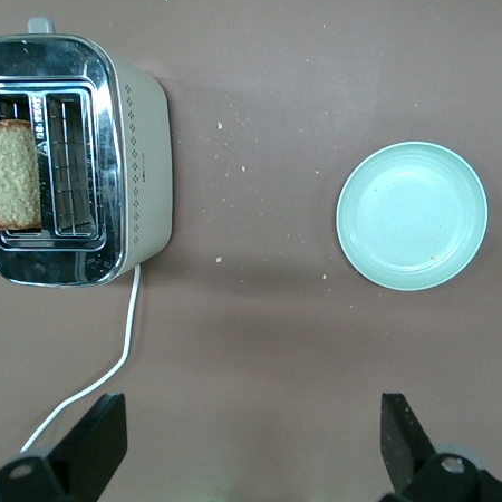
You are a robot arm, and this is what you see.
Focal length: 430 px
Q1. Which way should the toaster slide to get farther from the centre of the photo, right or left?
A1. left

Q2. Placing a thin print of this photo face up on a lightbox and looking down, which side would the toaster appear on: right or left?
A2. left

